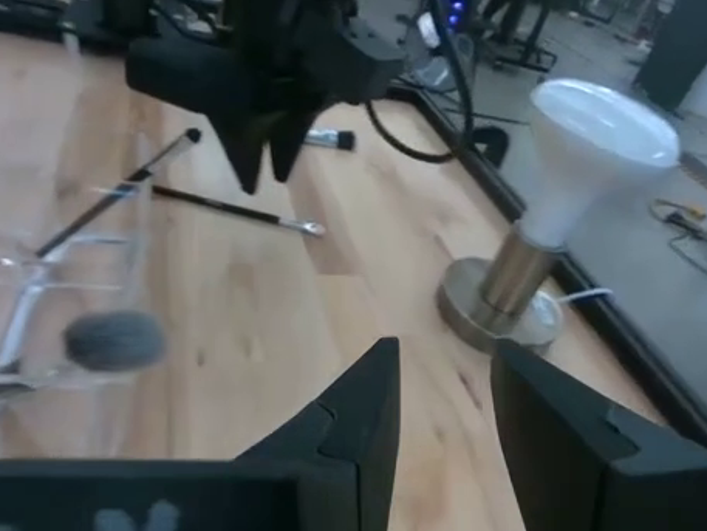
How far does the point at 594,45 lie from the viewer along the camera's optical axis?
480.5 cm

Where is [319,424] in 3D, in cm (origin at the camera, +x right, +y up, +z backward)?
(-0.4, -2.1, -6.8)

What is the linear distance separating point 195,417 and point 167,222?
16.7 cm

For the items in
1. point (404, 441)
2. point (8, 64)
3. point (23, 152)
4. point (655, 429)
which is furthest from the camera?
point (8, 64)

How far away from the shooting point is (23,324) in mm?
281

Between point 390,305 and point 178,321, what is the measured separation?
5.62 inches

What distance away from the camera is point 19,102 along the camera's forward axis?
44.9 centimetres

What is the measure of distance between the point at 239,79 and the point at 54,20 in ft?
1.25

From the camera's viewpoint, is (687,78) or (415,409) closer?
(415,409)

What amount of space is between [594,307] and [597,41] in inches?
214.46

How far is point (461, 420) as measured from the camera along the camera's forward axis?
29.9 cm

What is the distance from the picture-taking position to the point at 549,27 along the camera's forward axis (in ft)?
15.68

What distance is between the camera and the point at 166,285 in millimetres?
327

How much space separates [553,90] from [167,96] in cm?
21.7

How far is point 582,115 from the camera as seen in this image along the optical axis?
10.70 inches

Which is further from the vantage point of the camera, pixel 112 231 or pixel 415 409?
pixel 112 231

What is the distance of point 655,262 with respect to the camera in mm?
2451

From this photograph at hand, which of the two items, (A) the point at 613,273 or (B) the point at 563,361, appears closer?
(B) the point at 563,361

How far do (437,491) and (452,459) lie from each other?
0.02m

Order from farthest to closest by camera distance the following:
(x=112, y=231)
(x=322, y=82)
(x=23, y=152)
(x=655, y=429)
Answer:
(x=23, y=152)
(x=112, y=231)
(x=322, y=82)
(x=655, y=429)

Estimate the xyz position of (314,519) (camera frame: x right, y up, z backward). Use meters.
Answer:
(-0.003, -0.021, -0.041)

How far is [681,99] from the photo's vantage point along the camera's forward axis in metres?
4.54

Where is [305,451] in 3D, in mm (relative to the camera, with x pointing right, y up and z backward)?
(-6, -22, -61)
